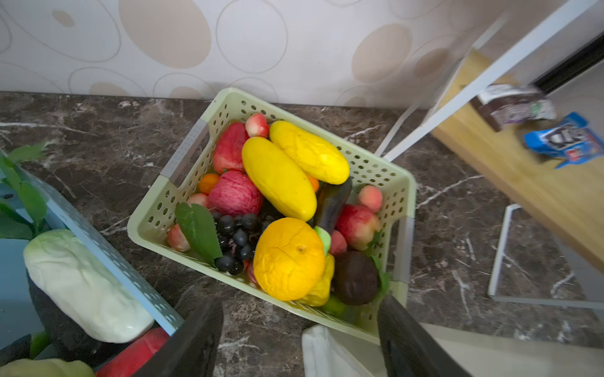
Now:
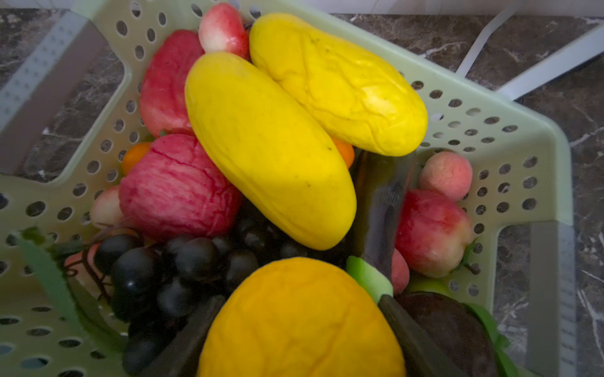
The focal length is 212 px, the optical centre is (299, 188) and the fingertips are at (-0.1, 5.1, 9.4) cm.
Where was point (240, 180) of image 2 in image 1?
[267, 190]
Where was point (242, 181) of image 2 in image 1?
[268, 191]
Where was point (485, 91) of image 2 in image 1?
[377, 157]
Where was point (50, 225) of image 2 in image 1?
[173, 209]
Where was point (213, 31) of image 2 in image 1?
[252, 124]
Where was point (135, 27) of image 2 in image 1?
[218, 121]
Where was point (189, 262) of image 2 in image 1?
[247, 221]
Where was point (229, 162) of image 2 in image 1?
[264, 183]
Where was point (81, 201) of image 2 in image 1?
[183, 199]
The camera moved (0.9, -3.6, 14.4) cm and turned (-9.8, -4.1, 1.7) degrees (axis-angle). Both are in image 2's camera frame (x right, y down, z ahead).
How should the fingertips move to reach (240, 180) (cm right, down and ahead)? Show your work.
Match in image 1: (267, 190)
Lens distortion: small
Corrected for the turn = (267, 190) rotated by (9.8, 4.1, -1.7) degrees = (282, 154)
Disparity in x = 282 − 240 = 42 px
Pixels from centre = 282 − 299 = -17 px
Depth = (focal length × move right − pixels from centre × move ahead) / disparity = (212 × 0.9 − (-17) × 14.4) / 42 = (190.8 − (-244.8)) / 42 = 435.6 / 42 = 10.4 cm
Right of the camera = (x − centre x) × depth / focal length = (240 − 299) × 10.4 / 212 = -2.9 cm
Down from the camera = (y − centre y) × depth / focal length = (180 − 188) × 10.4 / 212 = -0.4 cm
Offset = (right, down, depth) − fingertips = (-2.9, -0.4, 10.4) − (-0.1, 5.1, 9.4) = (-2.8, -5.5, 1.0) cm
Between the fingers? no
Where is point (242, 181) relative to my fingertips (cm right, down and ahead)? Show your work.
Match in image 1: (268, 191)
Lens distortion: small
Corrected for the turn = (268, 191) rotated by (9.8, 4.1, -1.7) degrees = (283, 155)
Disparity in x = 283 − 242 = 41 px
Pixels from centre = 283 − 299 = -16 px
Depth = (focal length × move right − pixels from centre × move ahead) / disparity = (212 × 0.9 − (-16) × 14.4) / 41 = (190.8 − (-230.4)) / 41 = 421.2 / 41 = 10.3 cm
Right of the camera = (x − centre x) × depth / focal length = (242 − 299) × 10.3 / 212 = -2.8 cm
Down from the camera = (y − centre y) × depth / focal length = (181 − 188) × 10.3 / 212 = -0.3 cm
Offset = (right, down, depth) − fingertips = (-2.8, -0.3, 10.3) − (-0.1, 5.1, 9.4) = (-2.7, -5.4, 0.9) cm
Between the fingers? no
